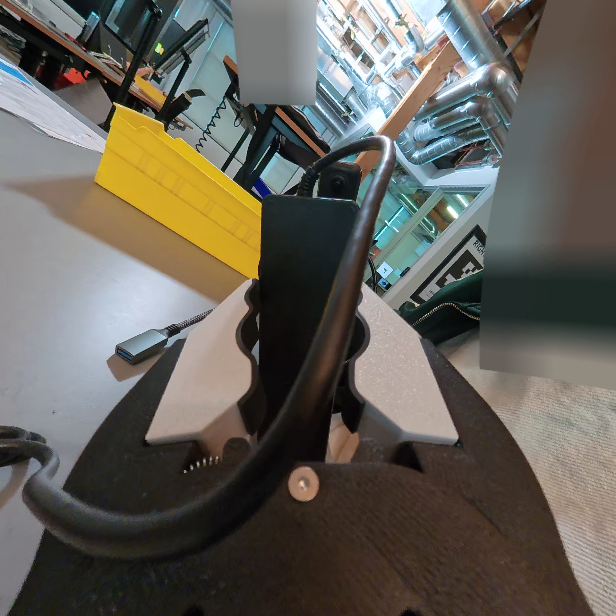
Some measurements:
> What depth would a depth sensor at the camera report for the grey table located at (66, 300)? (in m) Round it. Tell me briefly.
Somewhere near 0.18 meters.
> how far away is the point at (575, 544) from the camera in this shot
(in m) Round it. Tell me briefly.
That's 0.15 meters.
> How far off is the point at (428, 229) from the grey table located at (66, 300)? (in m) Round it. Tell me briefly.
Approximately 5.34 meters.
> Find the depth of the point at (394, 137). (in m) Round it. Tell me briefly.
Maybe 2.68 meters.
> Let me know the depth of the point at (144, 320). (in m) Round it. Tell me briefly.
I'd say 0.22 meters.
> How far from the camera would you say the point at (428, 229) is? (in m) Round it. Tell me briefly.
Roughly 4.74 meters from the viewpoint.
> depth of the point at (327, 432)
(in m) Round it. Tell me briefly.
It's 0.14 meters away.
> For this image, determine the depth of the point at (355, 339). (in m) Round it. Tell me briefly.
0.11 meters or so.
